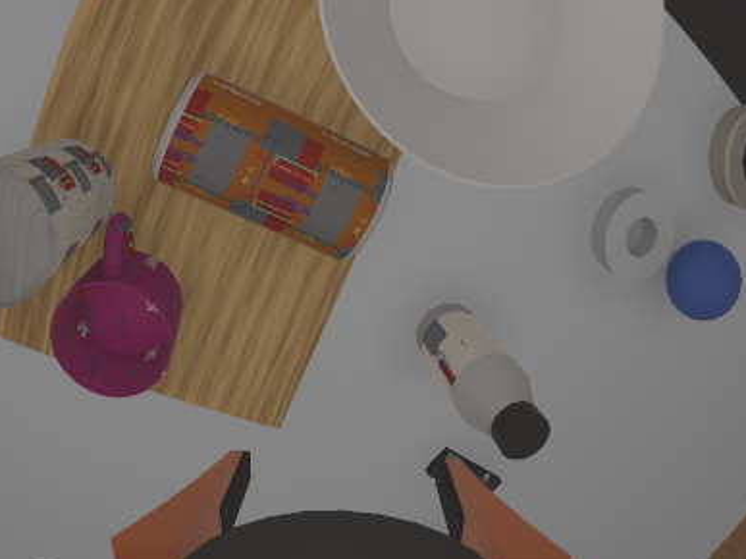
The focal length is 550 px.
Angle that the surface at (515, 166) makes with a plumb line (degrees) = 40
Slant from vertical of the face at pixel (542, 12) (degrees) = 90
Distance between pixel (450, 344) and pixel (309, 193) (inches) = 5.3
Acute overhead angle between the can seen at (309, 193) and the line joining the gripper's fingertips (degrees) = 25
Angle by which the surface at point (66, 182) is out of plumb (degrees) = 0
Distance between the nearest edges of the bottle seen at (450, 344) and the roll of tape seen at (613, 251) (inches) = 4.3
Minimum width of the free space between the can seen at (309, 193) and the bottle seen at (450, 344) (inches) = 3.4
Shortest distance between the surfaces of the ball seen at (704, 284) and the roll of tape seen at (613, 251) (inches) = 0.3
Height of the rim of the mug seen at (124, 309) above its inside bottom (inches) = 2.1
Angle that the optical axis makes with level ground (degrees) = 67
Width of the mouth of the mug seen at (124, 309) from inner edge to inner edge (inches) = 2.8
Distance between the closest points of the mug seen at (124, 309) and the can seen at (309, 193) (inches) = 1.1
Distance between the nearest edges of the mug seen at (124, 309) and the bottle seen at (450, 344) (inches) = 6.4
